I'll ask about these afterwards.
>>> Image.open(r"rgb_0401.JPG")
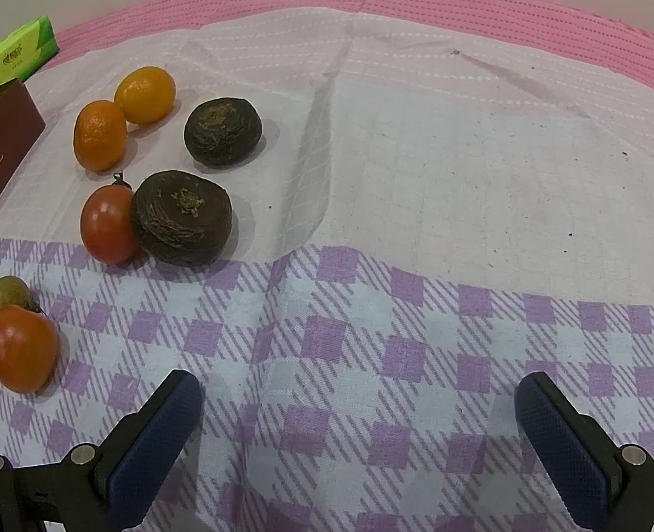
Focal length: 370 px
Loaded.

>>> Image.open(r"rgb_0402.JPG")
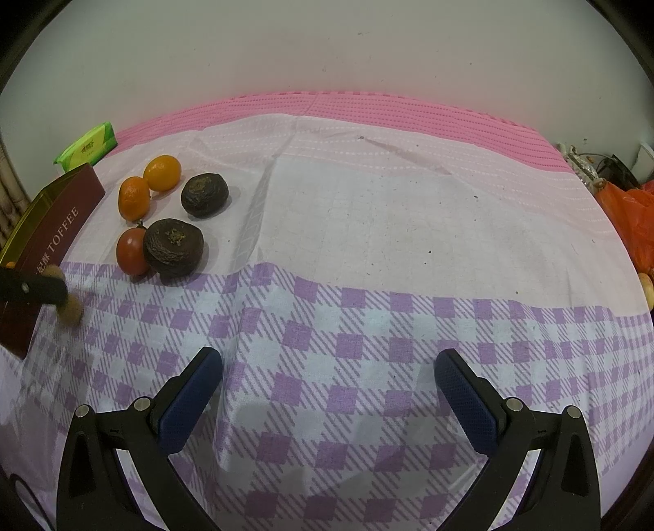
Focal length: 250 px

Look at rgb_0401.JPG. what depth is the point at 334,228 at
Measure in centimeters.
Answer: roughly 12.6 cm
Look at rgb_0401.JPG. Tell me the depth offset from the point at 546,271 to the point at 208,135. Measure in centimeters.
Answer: roughly 2.8 cm
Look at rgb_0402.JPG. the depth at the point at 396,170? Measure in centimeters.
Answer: roughly 19.6 cm
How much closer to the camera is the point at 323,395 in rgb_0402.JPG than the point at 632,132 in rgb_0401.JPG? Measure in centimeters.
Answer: 7.4 cm
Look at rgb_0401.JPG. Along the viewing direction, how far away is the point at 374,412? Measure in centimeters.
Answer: roughly 10.0 cm
